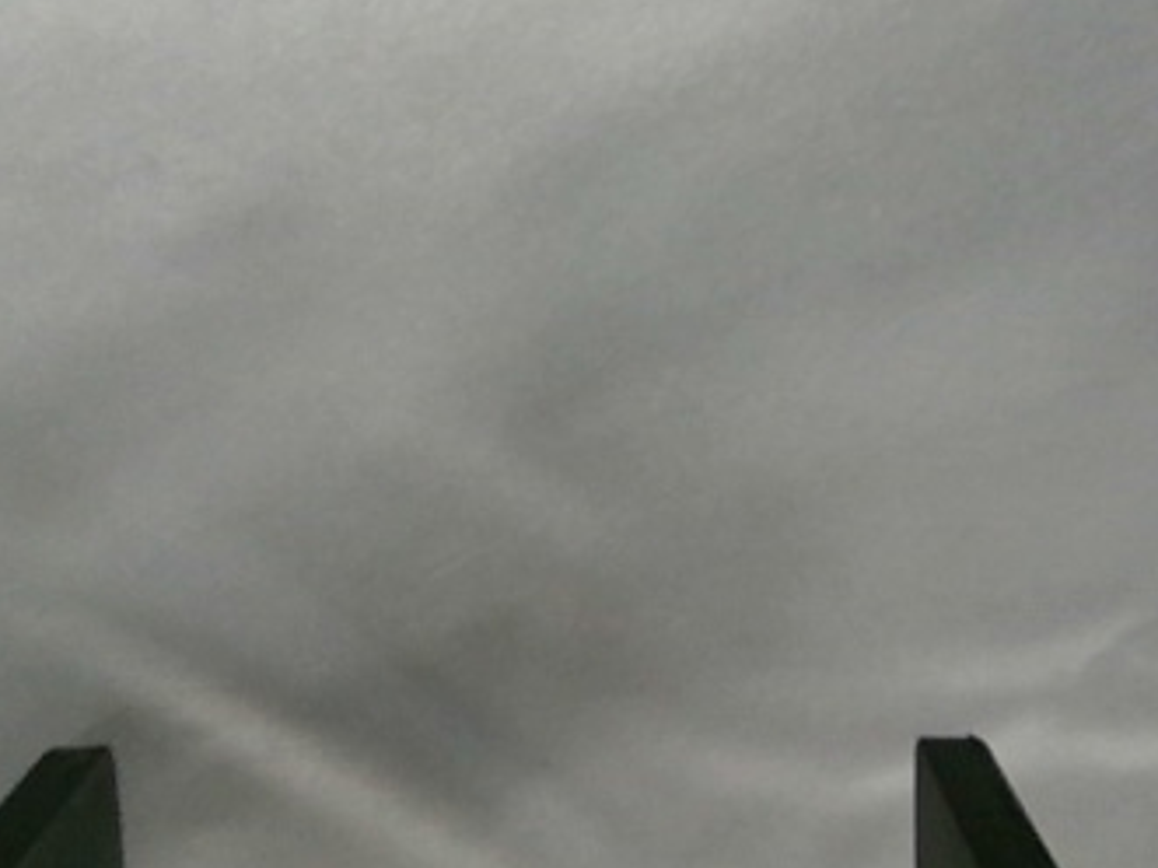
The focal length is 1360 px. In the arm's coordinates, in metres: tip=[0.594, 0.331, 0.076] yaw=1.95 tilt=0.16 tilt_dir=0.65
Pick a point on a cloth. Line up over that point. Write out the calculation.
Cloth: pixel (488, 145)
Where the gripper would land: (524, 496)
Gap right in the image ≈ -0.004 m
Gap up in the image ≈ 0.062 m
Image right, in the arm's axes = (cos(yaw), sin(yaw)) = (cos(1.95), sin(1.95)) = (-0.370, 0.929)
Image up, in the arm's axes = (-sin(yaw), cos(yaw)) = (-0.929, -0.370)
Move = gap right × image right + gap up × image up = -0.004 × (-0.370, 0.929) + 0.062 × (-0.929, -0.370) = (-0.056, -0.027) m
Target = tip + move = (0.594, 0.331) + (-0.056, -0.027) = (0.538, 0.304) m
Length of the move = √((-0.056)² + (-0.027)²) = 0.062 m
Lined up already (within 0.02 m)? 0.062 ≥ 0.02, so no
